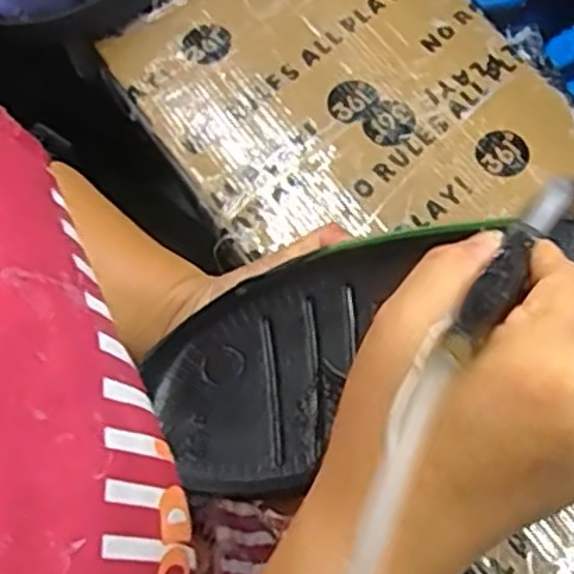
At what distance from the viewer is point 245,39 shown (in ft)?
1.84

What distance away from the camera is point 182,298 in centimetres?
41.1

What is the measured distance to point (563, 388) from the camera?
202 millimetres

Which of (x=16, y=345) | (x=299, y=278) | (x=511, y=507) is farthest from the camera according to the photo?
(x=299, y=278)

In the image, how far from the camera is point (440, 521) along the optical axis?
0.22m

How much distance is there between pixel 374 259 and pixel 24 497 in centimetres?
18.5

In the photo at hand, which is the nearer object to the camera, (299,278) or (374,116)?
(299,278)

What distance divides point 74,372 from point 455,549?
130 millimetres

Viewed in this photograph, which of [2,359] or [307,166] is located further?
[307,166]

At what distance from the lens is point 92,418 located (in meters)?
0.27

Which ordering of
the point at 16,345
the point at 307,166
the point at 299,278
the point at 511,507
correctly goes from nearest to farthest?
1. the point at 511,507
2. the point at 16,345
3. the point at 299,278
4. the point at 307,166

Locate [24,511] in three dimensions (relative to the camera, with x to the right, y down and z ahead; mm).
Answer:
(-71, 61, 233)

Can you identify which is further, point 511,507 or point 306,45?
point 306,45

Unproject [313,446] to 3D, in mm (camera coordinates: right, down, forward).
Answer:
(12, 69, 353)

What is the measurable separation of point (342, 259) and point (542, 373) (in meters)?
0.17

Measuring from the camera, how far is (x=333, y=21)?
55.9cm

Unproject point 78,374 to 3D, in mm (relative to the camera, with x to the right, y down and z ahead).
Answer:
(-65, 28, 267)

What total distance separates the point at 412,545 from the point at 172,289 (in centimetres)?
22.5

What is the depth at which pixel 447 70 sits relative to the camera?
0.54 m

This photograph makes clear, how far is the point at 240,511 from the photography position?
17.84 inches

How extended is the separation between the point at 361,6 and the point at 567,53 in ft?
0.54

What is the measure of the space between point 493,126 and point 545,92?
0.149ft

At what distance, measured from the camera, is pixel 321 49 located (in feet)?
1.81
